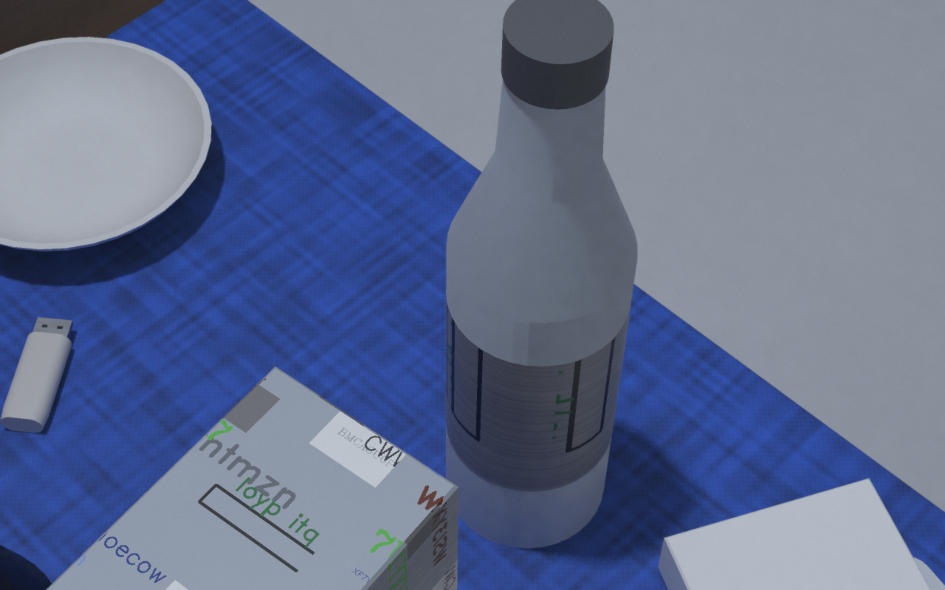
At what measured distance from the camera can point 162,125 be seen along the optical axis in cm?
72.9

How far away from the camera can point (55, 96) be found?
0.739m

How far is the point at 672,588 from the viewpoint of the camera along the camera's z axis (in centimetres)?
59.4

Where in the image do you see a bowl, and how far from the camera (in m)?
[93,141], 0.728 m

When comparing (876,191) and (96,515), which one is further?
(876,191)

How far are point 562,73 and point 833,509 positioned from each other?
0.232 metres

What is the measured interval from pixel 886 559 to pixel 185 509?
0.983 ft

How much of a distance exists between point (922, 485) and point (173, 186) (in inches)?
44.01

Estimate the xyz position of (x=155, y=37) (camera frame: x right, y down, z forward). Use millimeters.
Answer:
(-148, -120, 775)

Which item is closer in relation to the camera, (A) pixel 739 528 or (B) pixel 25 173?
(A) pixel 739 528

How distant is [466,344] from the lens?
20.85 inches

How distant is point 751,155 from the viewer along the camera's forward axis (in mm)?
1904

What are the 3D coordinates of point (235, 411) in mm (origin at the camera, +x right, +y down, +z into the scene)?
(-56, 28, 392)

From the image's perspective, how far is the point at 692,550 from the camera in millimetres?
585

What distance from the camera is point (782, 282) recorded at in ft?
5.872

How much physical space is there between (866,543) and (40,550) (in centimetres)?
29.8

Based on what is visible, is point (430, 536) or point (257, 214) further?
point (257, 214)

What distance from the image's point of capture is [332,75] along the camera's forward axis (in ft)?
2.497

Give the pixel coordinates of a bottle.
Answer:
(539,289)
